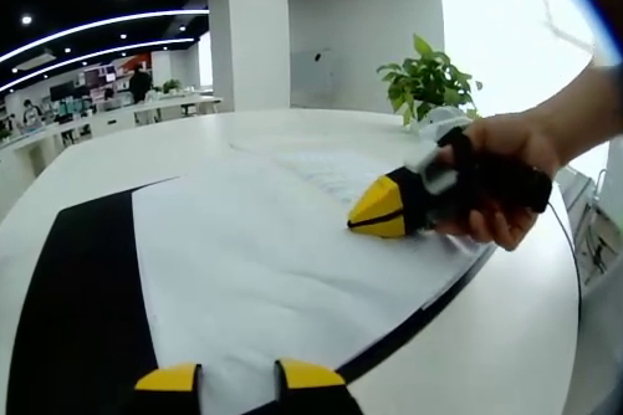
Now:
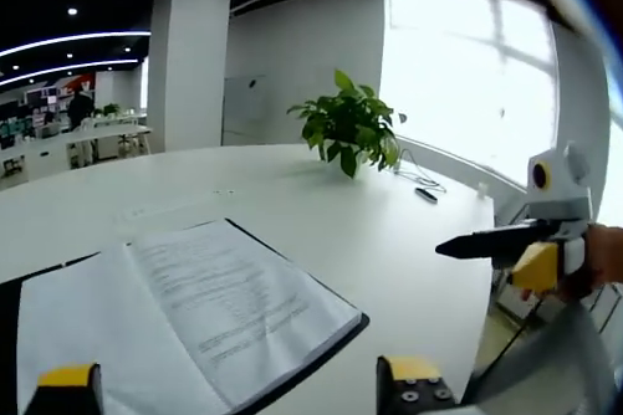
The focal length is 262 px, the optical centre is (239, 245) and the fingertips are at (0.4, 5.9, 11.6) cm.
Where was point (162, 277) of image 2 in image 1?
[309, 177]
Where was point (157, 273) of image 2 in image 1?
[302, 174]
